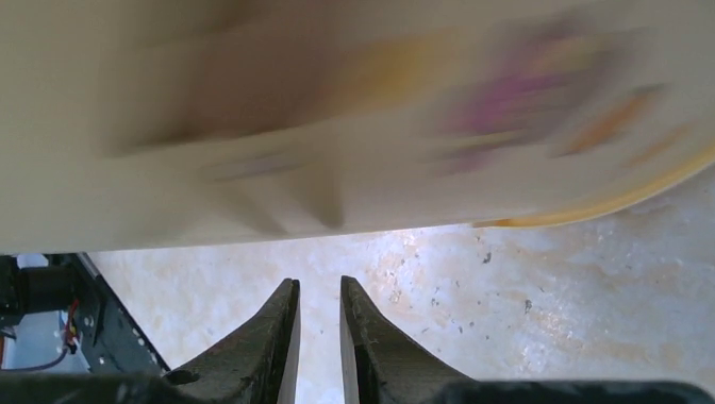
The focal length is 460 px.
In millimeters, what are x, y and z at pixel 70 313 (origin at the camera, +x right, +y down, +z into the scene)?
(-386, 149, 589)

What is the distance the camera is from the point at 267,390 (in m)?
0.066

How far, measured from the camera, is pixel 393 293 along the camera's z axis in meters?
0.273

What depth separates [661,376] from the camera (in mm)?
188

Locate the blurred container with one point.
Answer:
(200,94)

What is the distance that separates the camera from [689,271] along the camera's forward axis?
18.4 cm

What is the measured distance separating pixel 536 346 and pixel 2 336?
1024 mm

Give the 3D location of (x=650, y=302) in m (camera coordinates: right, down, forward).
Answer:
(0.120, 0.041, 0.191)

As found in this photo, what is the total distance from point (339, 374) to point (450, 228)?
127 millimetres

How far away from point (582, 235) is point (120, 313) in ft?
1.657

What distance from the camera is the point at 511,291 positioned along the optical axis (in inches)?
9.01

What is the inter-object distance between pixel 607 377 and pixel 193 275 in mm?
343

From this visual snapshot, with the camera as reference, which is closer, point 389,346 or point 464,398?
point 464,398

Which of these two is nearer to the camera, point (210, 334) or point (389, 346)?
point (389, 346)

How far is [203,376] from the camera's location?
7.0 centimetres

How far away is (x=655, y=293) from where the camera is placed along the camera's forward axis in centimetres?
19.1

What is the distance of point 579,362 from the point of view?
20.7 cm

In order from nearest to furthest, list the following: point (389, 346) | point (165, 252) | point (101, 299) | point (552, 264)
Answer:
1. point (389, 346)
2. point (552, 264)
3. point (165, 252)
4. point (101, 299)
